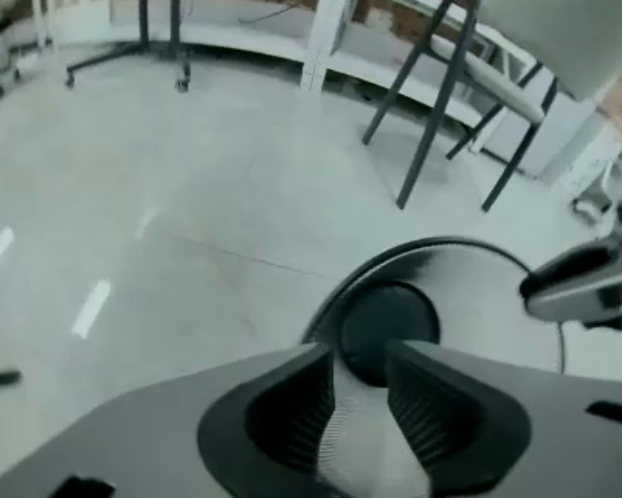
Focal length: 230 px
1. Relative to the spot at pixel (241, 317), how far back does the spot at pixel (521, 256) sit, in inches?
9.6
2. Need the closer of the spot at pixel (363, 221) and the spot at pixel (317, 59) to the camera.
spot at pixel (363, 221)
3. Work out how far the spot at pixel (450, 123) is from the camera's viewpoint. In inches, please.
49.3
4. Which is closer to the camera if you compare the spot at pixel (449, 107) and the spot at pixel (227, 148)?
spot at pixel (227, 148)
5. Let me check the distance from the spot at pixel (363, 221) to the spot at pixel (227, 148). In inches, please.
17.8
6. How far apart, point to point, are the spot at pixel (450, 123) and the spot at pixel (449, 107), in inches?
16.3
